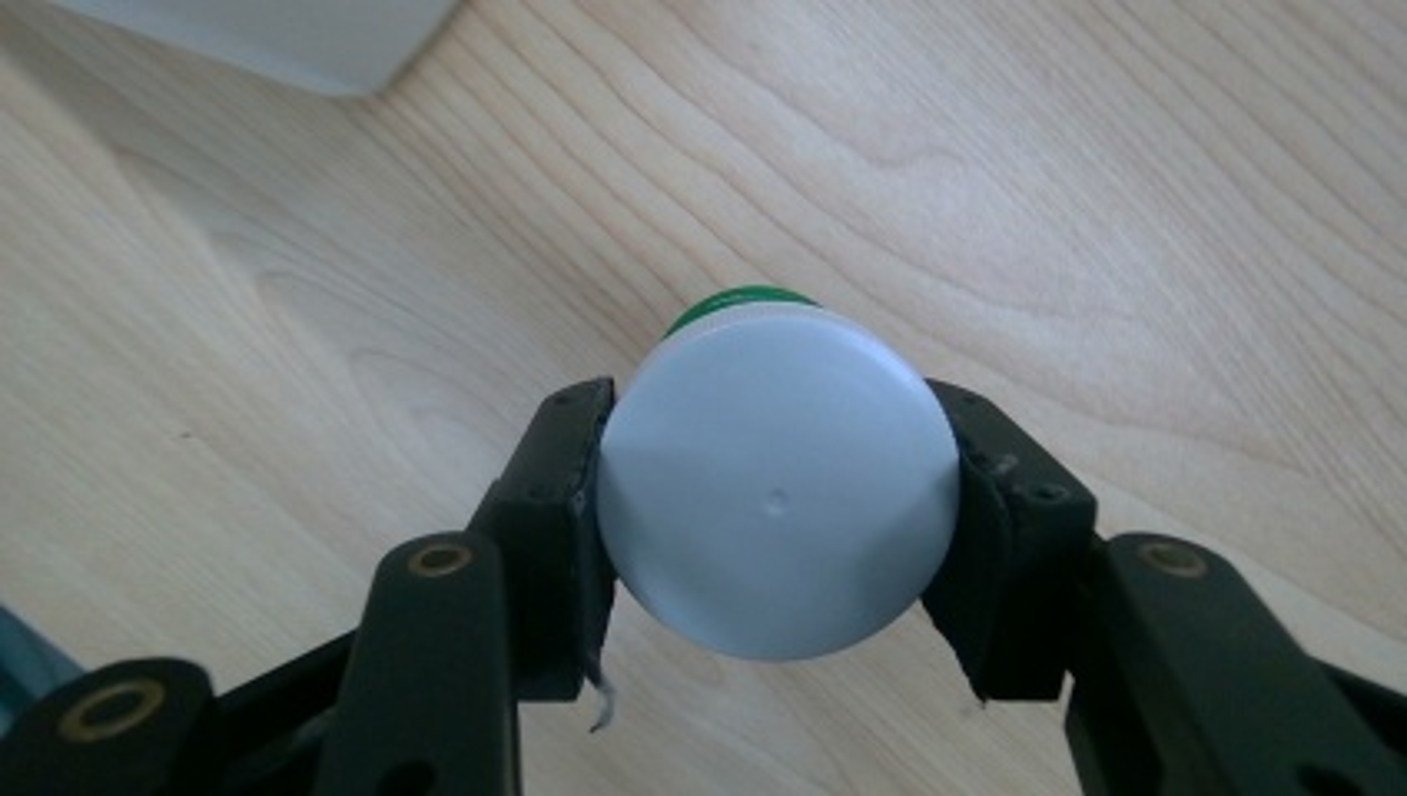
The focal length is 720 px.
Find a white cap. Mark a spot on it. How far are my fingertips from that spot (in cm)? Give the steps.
Where the fingertips would meet: at (758, 453), depth ≈ 11.2 cm
White cap: at (778, 479), depth ≈ 8.3 cm
Forward = object depth − fingertip depth = 8.3 − 11.2 = -2.9 cm
Right of the fingertips ≈ 0.0 cm
Down from the fingertips ≈ 0.1 cm
Total distance = √(forward² + right² + down²) = √((-2.9)² + 0.0² + 0.1²) = 2.9 cm
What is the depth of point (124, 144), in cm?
17.5
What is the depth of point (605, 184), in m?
0.167
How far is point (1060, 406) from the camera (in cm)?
16.8
